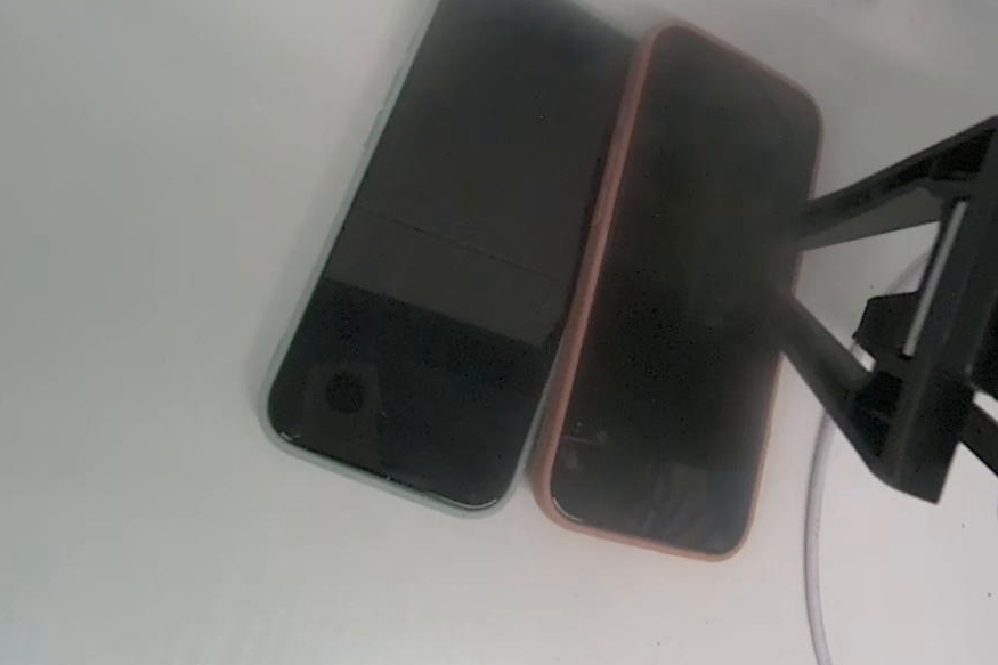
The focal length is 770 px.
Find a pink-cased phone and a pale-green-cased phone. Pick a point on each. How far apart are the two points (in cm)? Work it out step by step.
Pink-cased phone: at (674, 369), depth ≈ 23.6 cm
Pale-green-cased phone: at (449, 260), depth ≈ 21.9 cm
Difference in the image plane ≈ 7.3 cm
Depth difference = 23.6 - 21.9 = 1.7 cm
Straight-line distance = sqrt(difference in the image plane^2 + depth difference^2) = sqrt(7.3^2 + 1.7^2) = 7.5 cm
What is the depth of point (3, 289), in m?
0.191
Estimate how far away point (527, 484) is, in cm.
22.7
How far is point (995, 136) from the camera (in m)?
0.175
